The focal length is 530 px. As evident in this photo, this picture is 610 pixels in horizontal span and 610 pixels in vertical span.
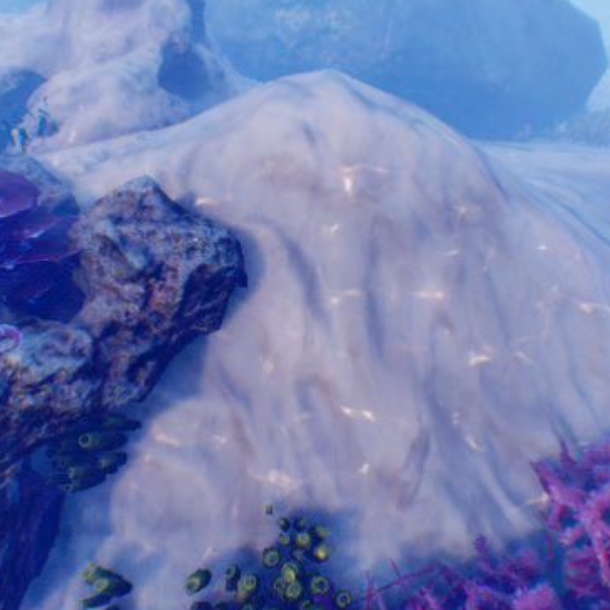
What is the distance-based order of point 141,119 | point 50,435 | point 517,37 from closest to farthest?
point 50,435, point 141,119, point 517,37

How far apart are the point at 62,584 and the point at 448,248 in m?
5.27

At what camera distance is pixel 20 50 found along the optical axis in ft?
33.9

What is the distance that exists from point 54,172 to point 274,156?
3481mm

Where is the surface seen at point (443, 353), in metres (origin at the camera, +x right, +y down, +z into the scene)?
(1.47, 0.49, 5.90)

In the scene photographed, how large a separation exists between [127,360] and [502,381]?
4.04 metres

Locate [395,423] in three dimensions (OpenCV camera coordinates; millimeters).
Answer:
(923, 1214, 5776)

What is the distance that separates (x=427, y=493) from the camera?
580cm

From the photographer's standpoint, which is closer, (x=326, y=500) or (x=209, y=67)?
(x=326, y=500)

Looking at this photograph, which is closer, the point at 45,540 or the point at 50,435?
the point at 50,435

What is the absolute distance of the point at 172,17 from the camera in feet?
31.9

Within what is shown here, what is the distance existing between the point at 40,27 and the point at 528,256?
35.4ft

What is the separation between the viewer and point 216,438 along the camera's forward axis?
5.68 meters

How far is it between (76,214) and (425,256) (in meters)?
4.22

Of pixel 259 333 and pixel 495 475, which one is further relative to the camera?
pixel 495 475

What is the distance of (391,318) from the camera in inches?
227

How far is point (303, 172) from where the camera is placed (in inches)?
227

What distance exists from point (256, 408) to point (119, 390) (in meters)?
1.44

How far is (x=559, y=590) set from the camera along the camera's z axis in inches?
227

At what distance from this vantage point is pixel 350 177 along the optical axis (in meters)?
5.78

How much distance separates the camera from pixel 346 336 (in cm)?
567

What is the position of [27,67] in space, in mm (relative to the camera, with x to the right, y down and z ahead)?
(-5662, -4846, 10227)

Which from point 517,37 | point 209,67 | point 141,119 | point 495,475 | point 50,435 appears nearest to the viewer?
point 50,435
